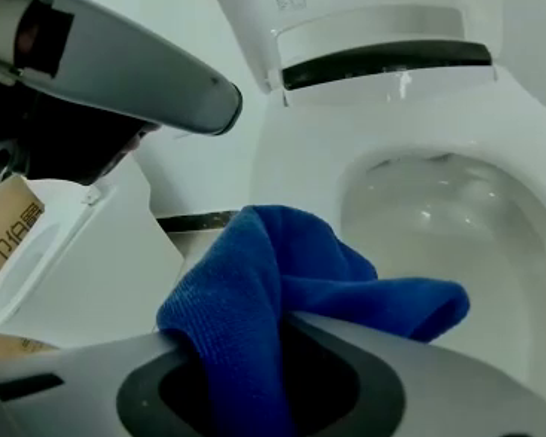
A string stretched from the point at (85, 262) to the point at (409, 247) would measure 27.3 inches.
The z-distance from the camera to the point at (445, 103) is 8.7 inches.
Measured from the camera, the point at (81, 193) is 18.9 inches away.
